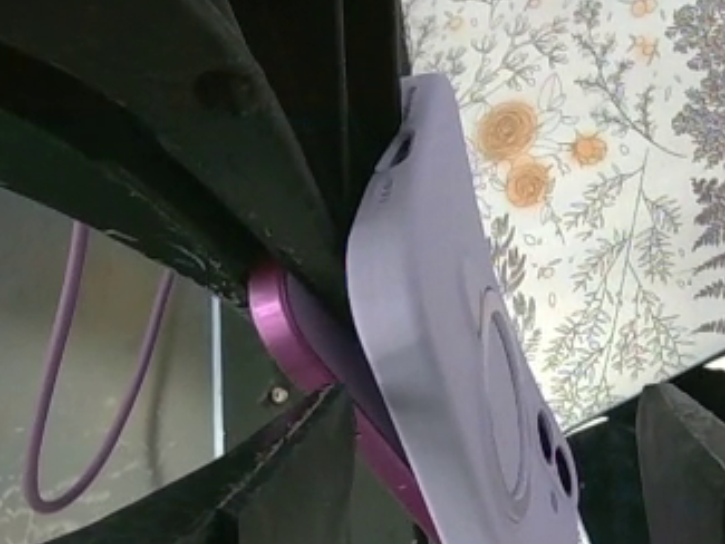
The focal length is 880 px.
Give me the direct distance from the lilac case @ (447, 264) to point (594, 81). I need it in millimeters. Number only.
362
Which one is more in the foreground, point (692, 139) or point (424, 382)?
point (424, 382)
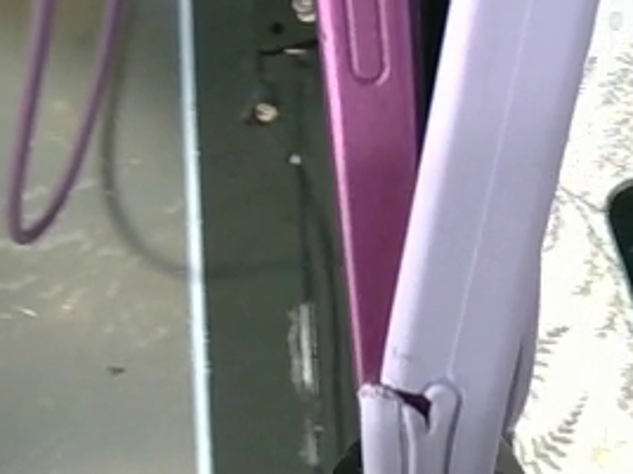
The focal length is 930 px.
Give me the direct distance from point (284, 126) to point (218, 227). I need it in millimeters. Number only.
60
